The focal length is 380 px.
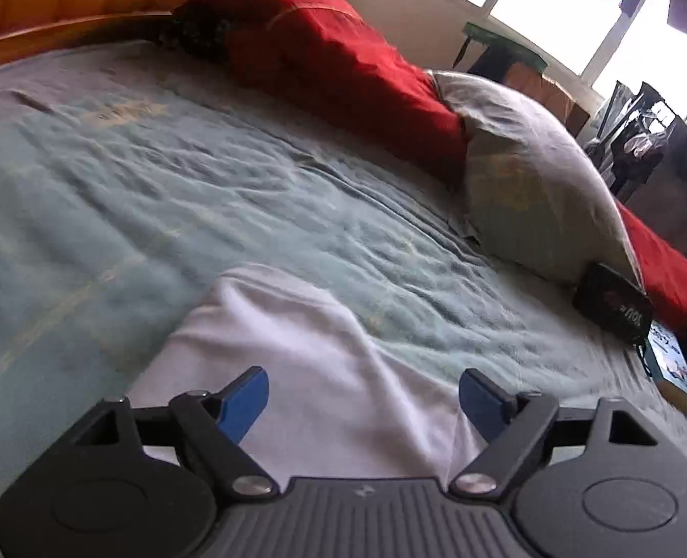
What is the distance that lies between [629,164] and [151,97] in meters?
1.970

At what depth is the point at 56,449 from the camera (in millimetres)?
59

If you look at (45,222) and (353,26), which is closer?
(45,222)

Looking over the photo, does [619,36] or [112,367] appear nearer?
[112,367]

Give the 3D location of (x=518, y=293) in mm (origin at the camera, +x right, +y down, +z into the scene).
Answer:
(237, 19, 478)

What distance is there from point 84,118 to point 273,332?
357mm

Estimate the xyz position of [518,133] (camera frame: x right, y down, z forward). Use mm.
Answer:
(322, -274, 619)

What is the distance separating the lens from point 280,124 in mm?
529

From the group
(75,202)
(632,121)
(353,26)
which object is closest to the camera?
(75,202)

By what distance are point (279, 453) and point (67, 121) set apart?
1.339 feet

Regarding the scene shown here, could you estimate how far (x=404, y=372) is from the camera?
23.3 centimetres

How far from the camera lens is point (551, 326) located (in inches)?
18.03

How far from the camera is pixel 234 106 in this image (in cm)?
51.7

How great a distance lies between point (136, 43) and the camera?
1.943 ft

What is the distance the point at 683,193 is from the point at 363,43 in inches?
70.98

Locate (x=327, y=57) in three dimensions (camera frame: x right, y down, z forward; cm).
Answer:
(-3.3, -38.5, 58.0)

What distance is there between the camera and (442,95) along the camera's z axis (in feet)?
2.634

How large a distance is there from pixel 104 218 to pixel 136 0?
0.653 meters

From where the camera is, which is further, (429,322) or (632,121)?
(632,121)

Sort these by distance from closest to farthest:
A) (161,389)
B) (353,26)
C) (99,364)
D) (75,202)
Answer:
1. (161,389)
2. (99,364)
3. (75,202)
4. (353,26)

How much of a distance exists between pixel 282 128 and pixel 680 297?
102.9 centimetres

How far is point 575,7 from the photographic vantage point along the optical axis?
1562 millimetres

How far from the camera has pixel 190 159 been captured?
0.360 meters
